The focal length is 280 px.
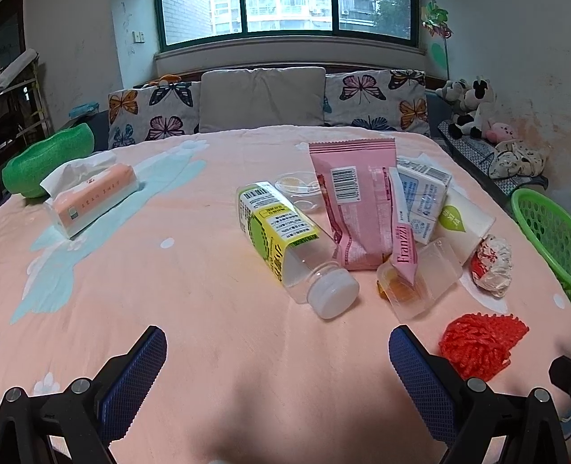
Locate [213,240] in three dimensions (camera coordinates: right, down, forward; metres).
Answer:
(-0.082, 0.009, 0.309)

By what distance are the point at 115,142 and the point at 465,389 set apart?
154.5 centimetres

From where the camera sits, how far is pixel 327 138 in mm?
576

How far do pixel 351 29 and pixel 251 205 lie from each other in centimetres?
215.8

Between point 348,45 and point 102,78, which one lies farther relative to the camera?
point 348,45

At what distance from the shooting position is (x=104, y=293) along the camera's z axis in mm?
243

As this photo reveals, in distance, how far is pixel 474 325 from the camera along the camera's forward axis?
0.483 ft

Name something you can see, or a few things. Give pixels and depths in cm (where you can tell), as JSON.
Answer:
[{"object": "green bowl", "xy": [48, 162], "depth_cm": 38.9}, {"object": "pink wrapper", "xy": [354, 202], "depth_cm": 22.8}, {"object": "empty clear bottle", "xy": [298, 251]}, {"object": "white carton", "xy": [426, 197], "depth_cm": 21.8}, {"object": "pink-clothed table", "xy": [196, 260], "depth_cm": 28.2}, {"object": "tissue pack", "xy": [95, 197], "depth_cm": 35.3}]

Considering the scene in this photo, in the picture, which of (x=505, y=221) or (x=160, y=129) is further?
(x=160, y=129)

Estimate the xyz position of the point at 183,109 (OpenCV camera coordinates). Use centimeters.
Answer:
(-47.5, -58.9, 114.8)

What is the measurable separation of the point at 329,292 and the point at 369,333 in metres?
0.053

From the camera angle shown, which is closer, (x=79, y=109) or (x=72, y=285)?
(x=72, y=285)

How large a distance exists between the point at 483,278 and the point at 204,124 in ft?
4.142

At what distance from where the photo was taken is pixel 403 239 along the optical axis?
194 millimetres

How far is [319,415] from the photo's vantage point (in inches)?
6.09

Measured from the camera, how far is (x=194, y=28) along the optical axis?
64.92 inches

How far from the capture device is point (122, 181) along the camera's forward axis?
15.50 inches

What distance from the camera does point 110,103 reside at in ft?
3.599
